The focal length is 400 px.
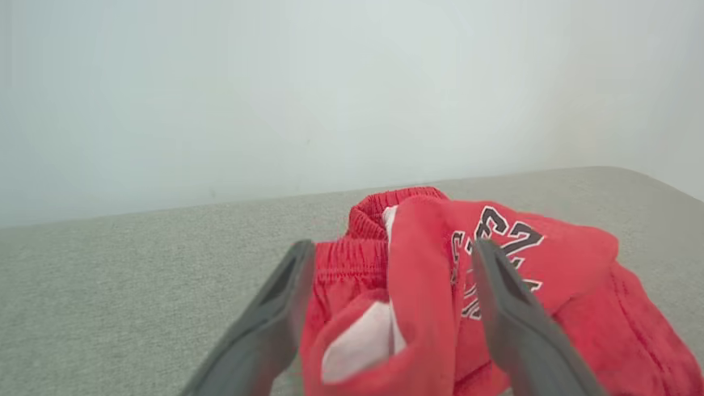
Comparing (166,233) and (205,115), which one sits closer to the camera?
(166,233)

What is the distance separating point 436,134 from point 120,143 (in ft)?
1.27

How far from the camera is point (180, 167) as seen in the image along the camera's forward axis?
465mm

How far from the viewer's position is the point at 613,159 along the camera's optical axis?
72.4cm

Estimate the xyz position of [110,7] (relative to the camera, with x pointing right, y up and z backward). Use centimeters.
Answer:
(-22.0, 17.4, -37.7)

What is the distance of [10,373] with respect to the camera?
0.602 ft

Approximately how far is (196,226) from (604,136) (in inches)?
27.99

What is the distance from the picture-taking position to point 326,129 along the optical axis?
504mm

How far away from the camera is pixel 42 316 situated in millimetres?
216

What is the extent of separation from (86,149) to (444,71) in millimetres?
423

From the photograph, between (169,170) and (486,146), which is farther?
(486,146)

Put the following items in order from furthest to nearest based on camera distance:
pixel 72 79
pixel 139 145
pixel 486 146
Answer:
pixel 486 146 → pixel 139 145 → pixel 72 79

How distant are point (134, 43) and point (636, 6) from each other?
2.286 ft

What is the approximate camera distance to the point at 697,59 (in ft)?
2.24

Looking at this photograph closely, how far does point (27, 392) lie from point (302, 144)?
371mm

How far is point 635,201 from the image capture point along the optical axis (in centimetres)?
46.5

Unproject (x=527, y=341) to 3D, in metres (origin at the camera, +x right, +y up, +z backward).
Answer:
(0.033, -0.028, -0.072)

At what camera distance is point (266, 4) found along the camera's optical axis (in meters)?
0.42

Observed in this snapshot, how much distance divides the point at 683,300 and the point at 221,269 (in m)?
0.35

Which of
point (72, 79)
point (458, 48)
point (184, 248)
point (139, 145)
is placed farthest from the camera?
point (458, 48)

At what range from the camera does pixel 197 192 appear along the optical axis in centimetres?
48.6

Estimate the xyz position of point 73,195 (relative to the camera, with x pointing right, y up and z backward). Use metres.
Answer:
(-0.296, 0.003, -0.439)
